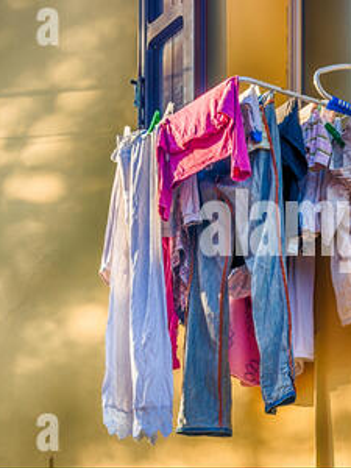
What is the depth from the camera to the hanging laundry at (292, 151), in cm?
283.4
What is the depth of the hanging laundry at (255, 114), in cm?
269.9
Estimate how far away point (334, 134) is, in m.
2.850
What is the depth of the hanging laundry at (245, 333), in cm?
298.2
